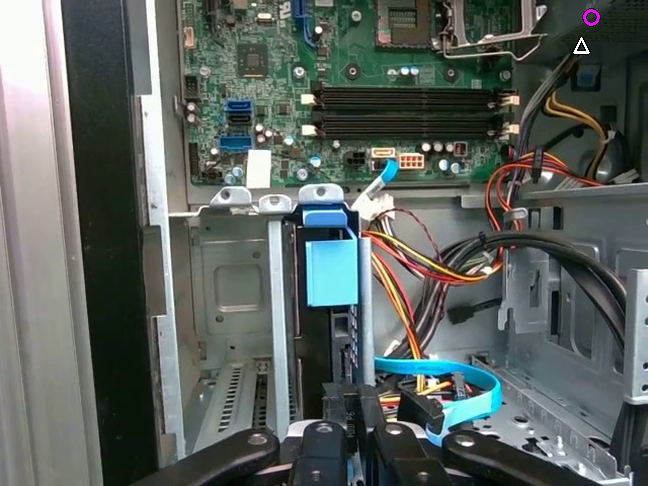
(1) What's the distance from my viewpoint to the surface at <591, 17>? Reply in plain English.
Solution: The z-distance from the camera to the surface at <591, 17> is 9.5 in.
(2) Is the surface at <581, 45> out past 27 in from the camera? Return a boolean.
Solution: false
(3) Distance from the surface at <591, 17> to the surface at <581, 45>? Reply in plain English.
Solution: The straight-line distance between the surface at <581, 45> and the surface at <591, 17> is 1.8 in.
